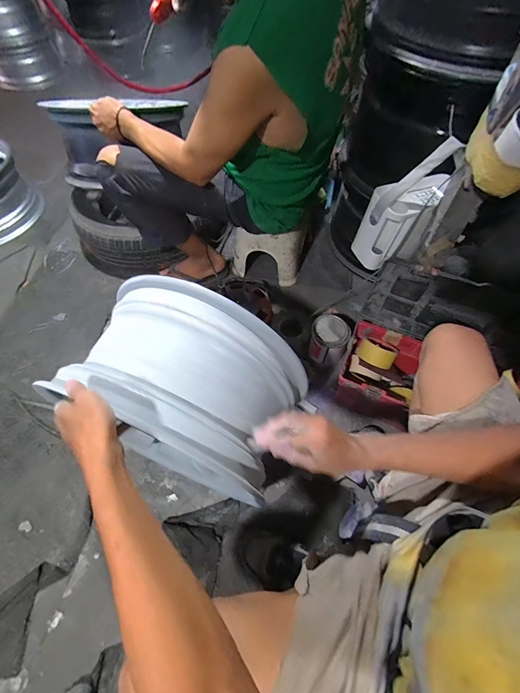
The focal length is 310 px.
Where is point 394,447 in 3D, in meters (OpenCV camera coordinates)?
(0.190, 0.143, 0.432)

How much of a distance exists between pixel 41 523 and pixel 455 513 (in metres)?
0.861

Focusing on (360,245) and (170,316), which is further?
(360,245)

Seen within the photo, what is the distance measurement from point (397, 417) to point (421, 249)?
16.98 inches

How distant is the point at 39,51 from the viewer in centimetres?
170.6

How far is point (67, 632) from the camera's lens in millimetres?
626

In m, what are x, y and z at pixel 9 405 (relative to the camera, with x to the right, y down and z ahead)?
(-0.699, 0.165, 0.853)

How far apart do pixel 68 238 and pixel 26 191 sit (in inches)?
11.23

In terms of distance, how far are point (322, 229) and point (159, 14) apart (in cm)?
70.0

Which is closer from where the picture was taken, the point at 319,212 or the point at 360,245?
the point at 360,245

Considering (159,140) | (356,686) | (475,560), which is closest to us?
(475,560)

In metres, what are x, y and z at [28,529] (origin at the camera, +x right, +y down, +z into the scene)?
(-0.539, 0.425, 0.712)

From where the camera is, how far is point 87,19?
1.583 metres

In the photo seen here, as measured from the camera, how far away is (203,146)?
2.030ft

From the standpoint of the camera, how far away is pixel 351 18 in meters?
0.514

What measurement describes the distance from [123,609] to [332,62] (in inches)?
30.74

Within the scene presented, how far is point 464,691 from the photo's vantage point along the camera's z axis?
0.193 m

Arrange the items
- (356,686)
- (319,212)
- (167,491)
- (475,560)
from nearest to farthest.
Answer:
(475,560), (356,686), (167,491), (319,212)

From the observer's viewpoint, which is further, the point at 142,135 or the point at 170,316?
the point at 142,135

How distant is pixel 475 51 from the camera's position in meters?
0.529

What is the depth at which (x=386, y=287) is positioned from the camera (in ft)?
2.390

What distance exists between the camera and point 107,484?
297mm

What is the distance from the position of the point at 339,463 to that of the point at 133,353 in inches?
13.62
